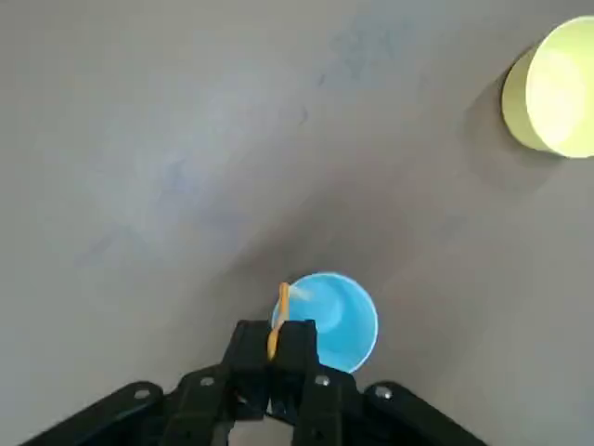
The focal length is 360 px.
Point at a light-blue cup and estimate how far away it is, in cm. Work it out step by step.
Pixel: (329, 297)
Edges: (306, 276), (366, 358)
Apparent size = sqrt((366 - 306)^2 + (358 - 276)^2) = 102 px
Physical size ≈ 8.6 cm
Depth = focal length * physical size / apparent size = 360 * 8.6 / 102 = 30.4 cm
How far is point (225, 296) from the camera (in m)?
0.328
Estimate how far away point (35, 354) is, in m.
0.306
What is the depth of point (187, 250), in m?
0.317
